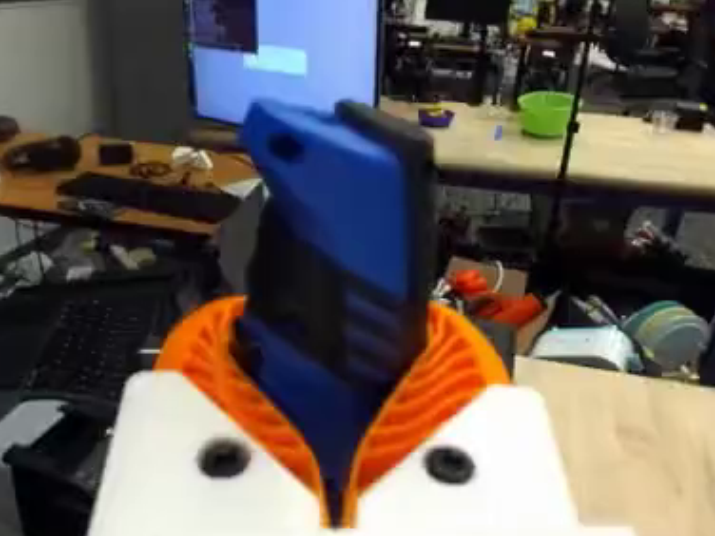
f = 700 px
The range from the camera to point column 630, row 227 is 324 cm.
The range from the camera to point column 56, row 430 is 41 cm.
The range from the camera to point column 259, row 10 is 176 cm.
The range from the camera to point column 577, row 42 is 416 cm.
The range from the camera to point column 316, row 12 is 163 cm.
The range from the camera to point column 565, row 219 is 297 cm.
